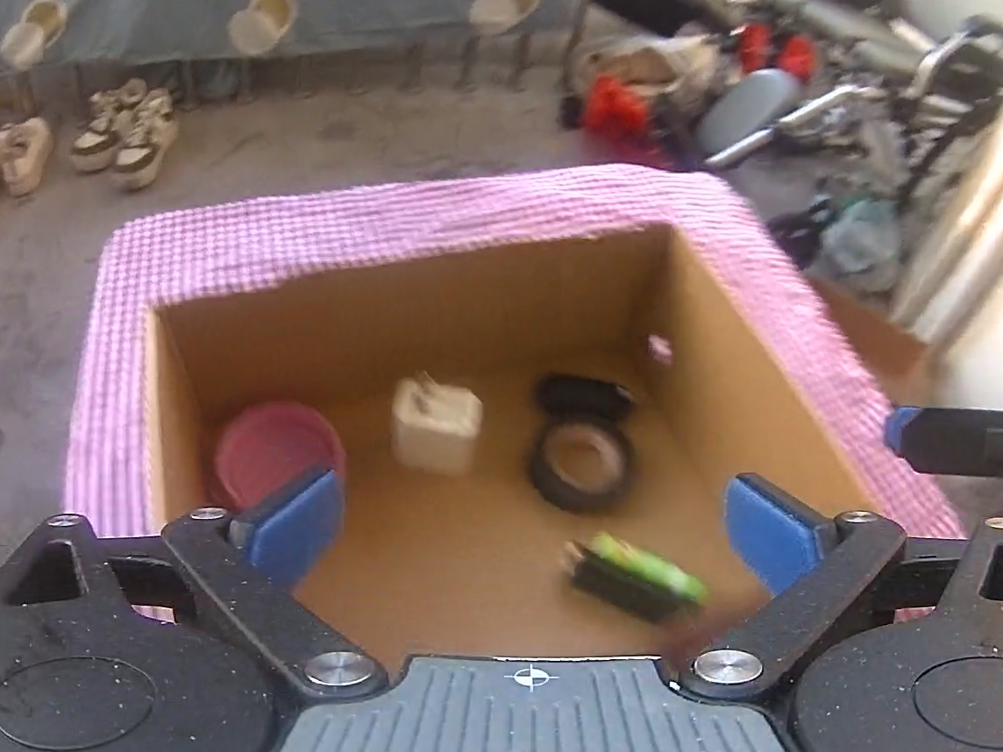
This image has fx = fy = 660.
(1) If a detector's box slid from the wheelchair onto the white power adapter by mistake, did it slide right or left?
Solution: left
(2) If the wheelchair were put where the white power adapter is and the white power adapter where the wheelchair is, would the white power adapter be moving toward the camera?
Solution: no
(3) If this photo were flipped left to right, would the wheelchair appear to the left or right of the white power adapter?
Solution: left
(4) If detections are sorted by top-left-origin y in descending order, which comes first, the wheelchair or the white power adapter?
Solution: the white power adapter
(5) Compared with the spot now at the image centre, does the open cardboard box near (752,358) slip out of the picture earlier or later when the camera turns right?
Solution: later
(6) Relative to the pink bowl near (279,446), is the camera's pointing error a rightward one?
Solution: yes
